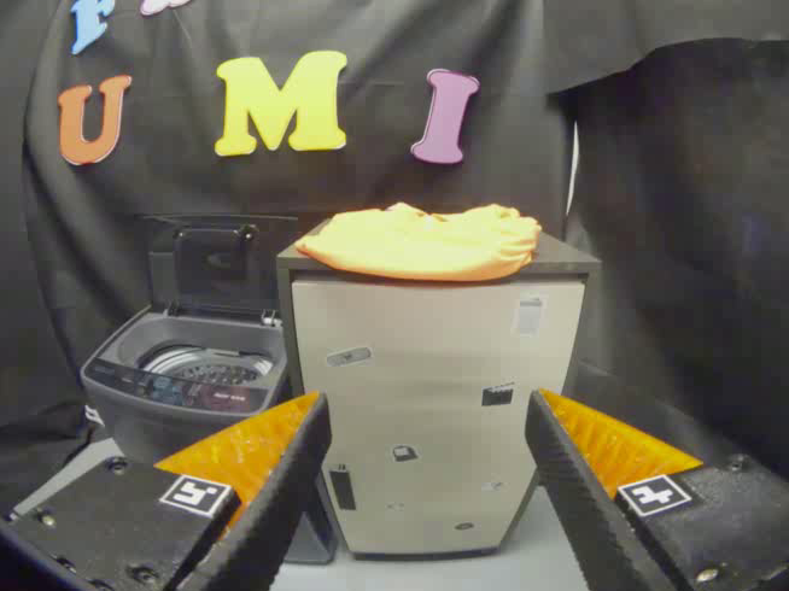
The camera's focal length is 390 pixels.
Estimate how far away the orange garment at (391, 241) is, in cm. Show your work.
True size ≈ 27.5 cm
Endpoints: (301, 239), (536, 245)
Apparent size = sqrt((536 - 301)^2 + (245 - 239)^2) = 235 px
Depth = focal length * true size / apparent size = 390 * 27.5 / 235 = 45.6 cm
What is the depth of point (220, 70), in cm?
84.1
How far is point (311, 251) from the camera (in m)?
0.41
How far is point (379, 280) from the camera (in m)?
0.41
